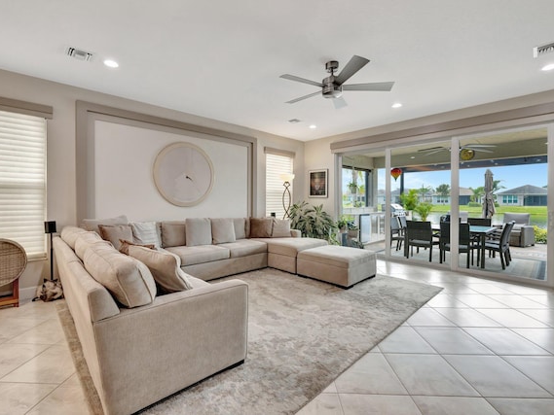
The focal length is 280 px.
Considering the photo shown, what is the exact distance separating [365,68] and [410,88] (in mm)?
980

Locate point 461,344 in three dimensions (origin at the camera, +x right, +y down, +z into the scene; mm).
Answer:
(1545, 1154, 2346)

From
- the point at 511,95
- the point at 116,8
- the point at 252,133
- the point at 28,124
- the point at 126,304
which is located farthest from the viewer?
the point at 252,133

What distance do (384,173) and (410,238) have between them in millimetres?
1409

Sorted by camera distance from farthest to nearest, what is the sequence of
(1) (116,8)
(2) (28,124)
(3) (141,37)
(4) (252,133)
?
(4) (252,133) → (2) (28,124) → (3) (141,37) → (1) (116,8)

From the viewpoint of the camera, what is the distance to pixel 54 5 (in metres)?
2.11

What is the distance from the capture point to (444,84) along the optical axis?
3532 mm

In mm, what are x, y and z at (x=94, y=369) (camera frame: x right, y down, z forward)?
(-1011, 902, 1531)

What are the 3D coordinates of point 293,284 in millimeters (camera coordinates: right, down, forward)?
(233, 1092, 3940)

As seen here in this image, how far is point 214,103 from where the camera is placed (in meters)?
4.23

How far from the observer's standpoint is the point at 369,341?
2.37 metres

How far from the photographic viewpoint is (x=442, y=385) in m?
1.83

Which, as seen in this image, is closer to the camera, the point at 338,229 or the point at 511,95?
the point at 511,95

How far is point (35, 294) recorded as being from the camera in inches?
132

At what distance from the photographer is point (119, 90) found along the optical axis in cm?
376

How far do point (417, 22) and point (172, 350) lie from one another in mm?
3040

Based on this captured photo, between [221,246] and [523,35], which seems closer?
[523,35]

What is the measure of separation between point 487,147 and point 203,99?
4.56 m

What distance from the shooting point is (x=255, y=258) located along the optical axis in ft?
15.2

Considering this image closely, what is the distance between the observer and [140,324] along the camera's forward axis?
1.51 metres

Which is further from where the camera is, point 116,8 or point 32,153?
point 32,153

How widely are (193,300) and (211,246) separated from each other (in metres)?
2.69

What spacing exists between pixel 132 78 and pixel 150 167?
1.39 m
